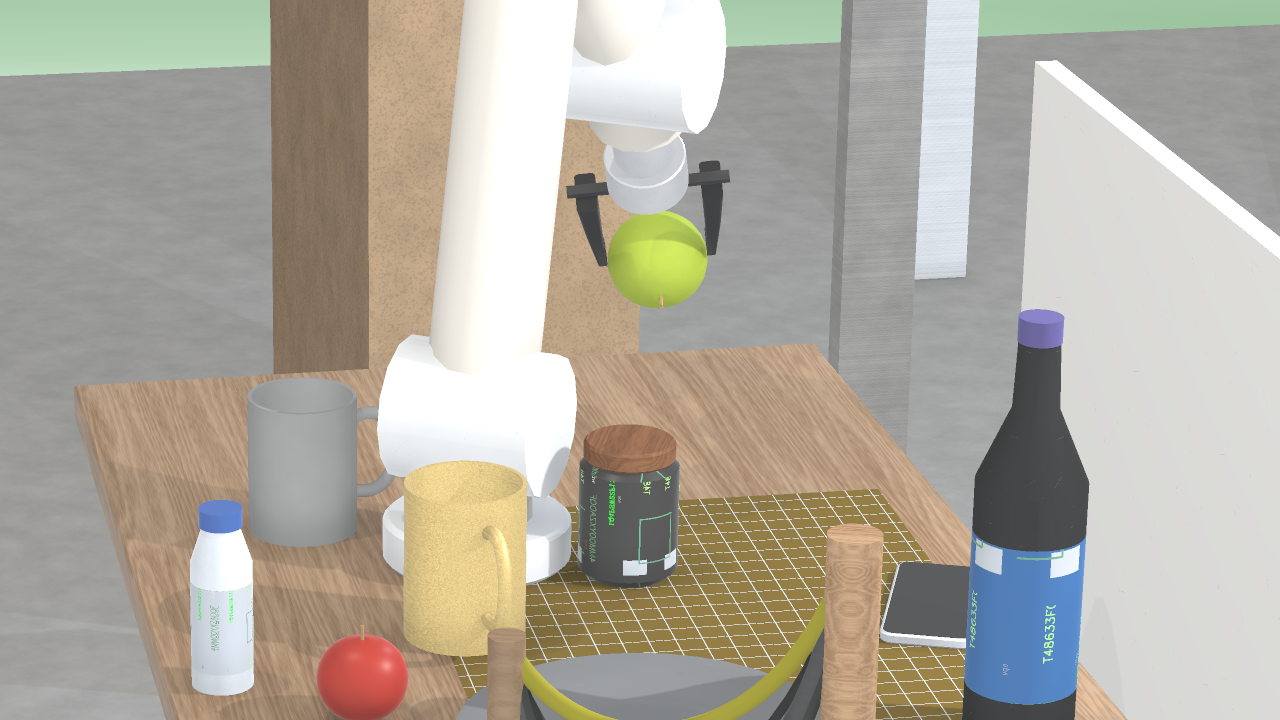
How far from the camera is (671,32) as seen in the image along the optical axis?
3.046m

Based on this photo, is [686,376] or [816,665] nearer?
[816,665]

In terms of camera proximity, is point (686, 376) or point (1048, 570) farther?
point (686, 376)

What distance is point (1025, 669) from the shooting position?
8.800ft

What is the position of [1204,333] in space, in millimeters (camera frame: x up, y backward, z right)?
(21, -3122, 438)

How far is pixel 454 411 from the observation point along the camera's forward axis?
293.3 centimetres

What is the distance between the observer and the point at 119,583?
499.3cm

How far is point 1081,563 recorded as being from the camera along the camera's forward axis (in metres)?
2.680

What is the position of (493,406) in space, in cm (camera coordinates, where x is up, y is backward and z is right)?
(-3.4, -292.6, -10.7)

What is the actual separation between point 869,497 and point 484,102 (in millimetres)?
475

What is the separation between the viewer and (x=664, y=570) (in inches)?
117.07

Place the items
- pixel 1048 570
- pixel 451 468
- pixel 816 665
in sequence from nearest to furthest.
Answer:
1. pixel 816 665
2. pixel 1048 570
3. pixel 451 468

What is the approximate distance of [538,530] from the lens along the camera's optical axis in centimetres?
298.1

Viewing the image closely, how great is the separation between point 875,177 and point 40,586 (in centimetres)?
126.2

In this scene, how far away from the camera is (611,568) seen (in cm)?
296.2

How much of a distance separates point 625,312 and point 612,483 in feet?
5.869

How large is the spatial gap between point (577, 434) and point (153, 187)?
11.167 feet
